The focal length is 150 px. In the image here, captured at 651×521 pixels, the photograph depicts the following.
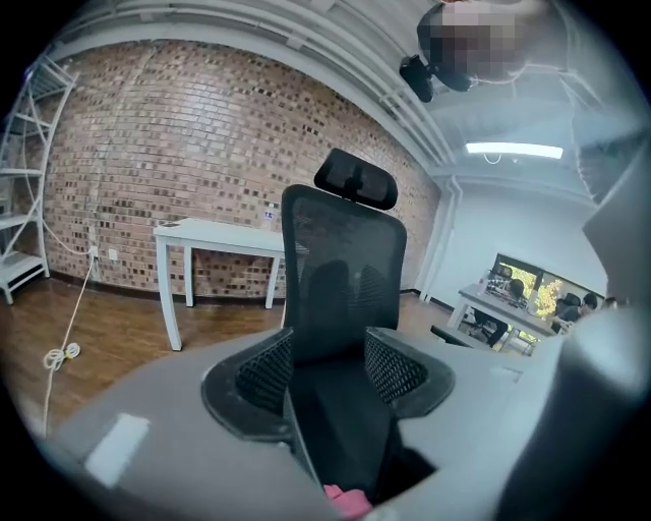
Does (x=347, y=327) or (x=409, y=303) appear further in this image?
(x=409, y=303)

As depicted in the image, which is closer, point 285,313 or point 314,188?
point 285,313

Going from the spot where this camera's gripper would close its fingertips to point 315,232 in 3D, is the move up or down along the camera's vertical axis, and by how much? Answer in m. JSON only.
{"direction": "up", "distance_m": 0.125}

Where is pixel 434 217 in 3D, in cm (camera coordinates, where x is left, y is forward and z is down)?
(-233.9, 287.4, -85.8)

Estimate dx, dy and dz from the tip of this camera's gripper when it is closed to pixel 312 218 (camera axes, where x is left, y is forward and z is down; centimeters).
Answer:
(5.0, 33.6, -16.8)

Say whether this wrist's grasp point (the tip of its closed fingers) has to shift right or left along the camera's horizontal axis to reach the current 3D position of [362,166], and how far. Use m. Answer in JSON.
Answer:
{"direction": "right", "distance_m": 0.124}

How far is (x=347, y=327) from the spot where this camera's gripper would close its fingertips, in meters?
0.408

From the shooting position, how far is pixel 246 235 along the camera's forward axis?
0.884m

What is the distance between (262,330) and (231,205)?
1.019 meters

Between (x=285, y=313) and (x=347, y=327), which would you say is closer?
(x=285, y=313)

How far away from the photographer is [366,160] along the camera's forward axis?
158.1cm

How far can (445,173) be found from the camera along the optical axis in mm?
2083

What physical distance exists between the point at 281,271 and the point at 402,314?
5.681 feet

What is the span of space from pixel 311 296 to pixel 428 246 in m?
3.388

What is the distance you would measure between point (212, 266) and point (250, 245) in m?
0.714

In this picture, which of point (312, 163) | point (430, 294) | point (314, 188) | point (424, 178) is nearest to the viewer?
point (314, 188)

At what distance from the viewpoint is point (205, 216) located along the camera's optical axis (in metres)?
0.974

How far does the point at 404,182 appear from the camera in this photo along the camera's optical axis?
2.036 m

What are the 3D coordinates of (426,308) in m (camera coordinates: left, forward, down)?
(-1.739, 2.325, 0.911)

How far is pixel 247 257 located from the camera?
124.3 centimetres

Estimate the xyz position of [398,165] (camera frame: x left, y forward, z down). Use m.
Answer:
(-1.010, 1.873, -1.299)

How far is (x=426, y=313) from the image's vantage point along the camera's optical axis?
213.7 cm

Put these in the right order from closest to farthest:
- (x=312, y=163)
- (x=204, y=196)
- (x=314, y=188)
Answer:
(x=314, y=188)
(x=204, y=196)
(x=312, y=163)

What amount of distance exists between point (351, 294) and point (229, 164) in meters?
1.257

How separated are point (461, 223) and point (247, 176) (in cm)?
350.5

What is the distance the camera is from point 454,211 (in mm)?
2468

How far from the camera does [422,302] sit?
8.512 ft
